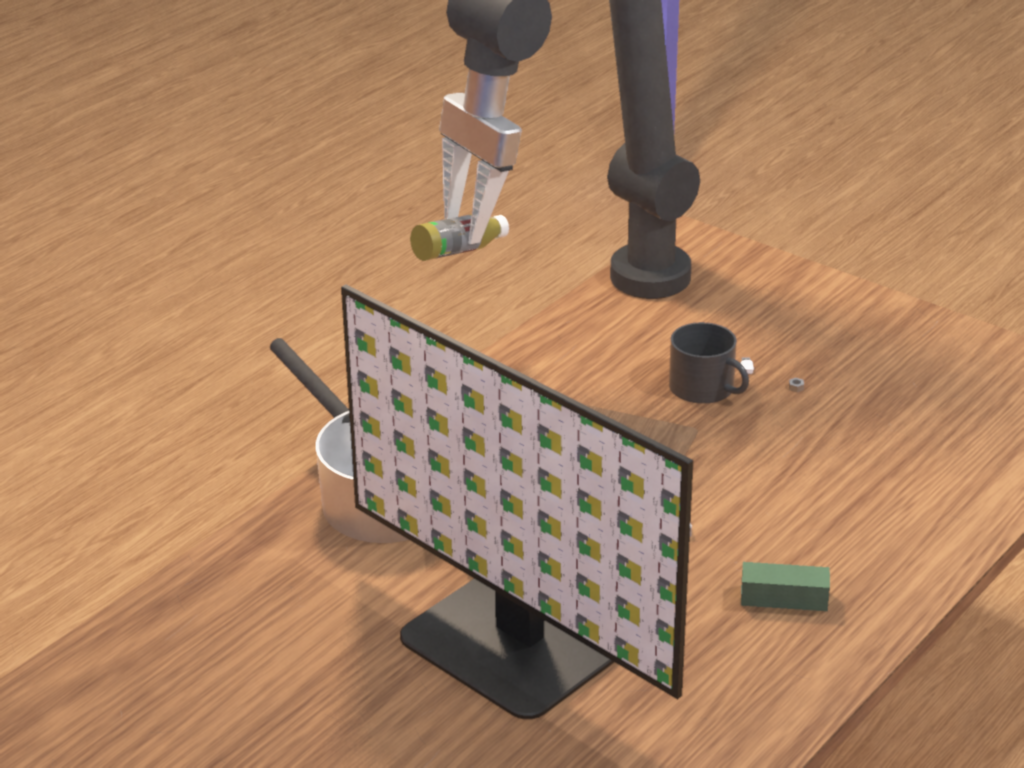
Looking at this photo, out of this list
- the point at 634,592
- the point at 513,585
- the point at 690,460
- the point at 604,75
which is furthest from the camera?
the point at 604,75

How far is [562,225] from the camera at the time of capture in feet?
14.82

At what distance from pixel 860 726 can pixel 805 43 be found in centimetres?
256.9

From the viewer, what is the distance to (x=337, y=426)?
8.561 feet

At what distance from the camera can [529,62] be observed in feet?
17.16

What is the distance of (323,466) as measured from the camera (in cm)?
252.6

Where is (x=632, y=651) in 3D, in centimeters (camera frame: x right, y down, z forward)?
(13.0, 28.8, 221.1)

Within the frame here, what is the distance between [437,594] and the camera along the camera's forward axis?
2.46 meters

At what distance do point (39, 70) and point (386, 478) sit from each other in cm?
313.8

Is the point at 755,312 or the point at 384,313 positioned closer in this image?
the point at 384,313

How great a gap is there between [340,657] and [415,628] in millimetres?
94

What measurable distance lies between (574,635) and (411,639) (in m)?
0.21

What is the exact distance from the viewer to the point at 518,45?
2588 millimetres

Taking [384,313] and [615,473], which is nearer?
[615,473]

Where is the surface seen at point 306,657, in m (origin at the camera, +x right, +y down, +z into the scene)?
(-0.237, 0.316, 2.367)

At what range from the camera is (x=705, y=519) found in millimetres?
2578

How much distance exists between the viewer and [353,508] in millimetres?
2522
